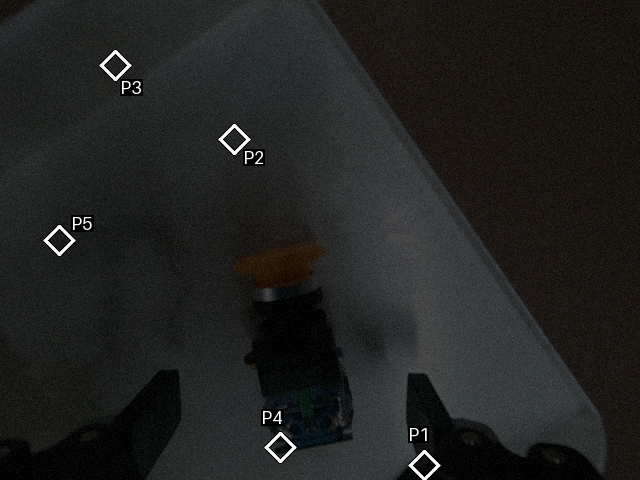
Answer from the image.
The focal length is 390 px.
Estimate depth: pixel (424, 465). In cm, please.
about 8.9 cm
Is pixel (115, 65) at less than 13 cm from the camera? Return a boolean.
false
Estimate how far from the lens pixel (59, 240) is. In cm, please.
about 18.1 cm
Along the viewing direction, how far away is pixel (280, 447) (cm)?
about 15.8 cm
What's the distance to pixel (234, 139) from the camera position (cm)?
about 17.9 cm
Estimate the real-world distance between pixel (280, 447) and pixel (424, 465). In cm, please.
about 8.7 cm
